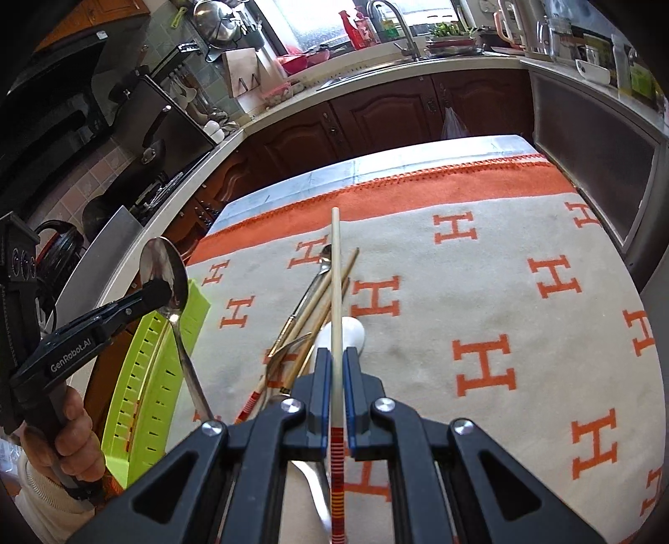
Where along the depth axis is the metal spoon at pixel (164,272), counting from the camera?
approximately 0.145 m
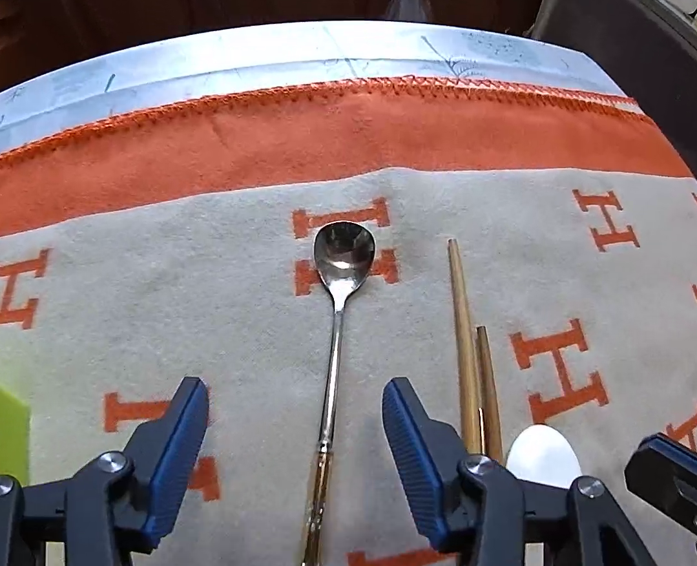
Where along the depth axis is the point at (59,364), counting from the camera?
approximately 0.137 m
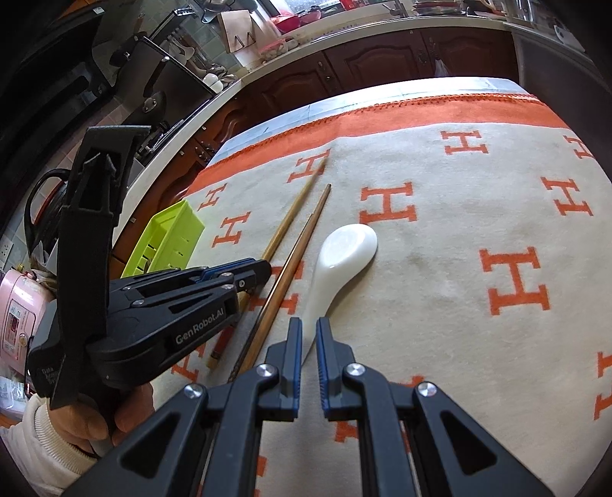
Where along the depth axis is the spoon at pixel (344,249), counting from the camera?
approximately 0.153 m
